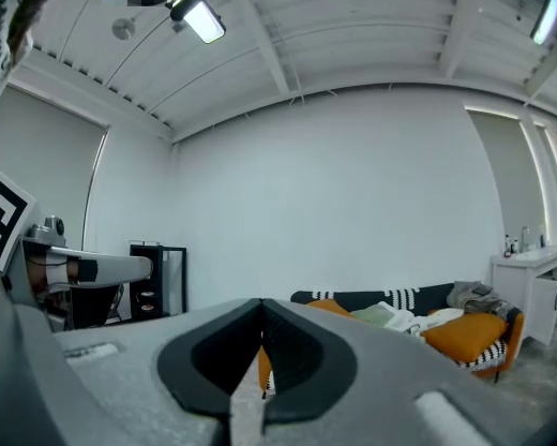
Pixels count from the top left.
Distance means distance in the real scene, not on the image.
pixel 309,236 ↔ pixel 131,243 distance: 1.84 m
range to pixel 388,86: 1.31 m
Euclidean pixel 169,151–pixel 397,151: 3.00 m
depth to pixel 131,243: 1.33 m
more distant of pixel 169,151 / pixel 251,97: Pixel 169,151
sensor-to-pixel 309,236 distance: 1.43 m
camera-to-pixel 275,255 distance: 1.49 m
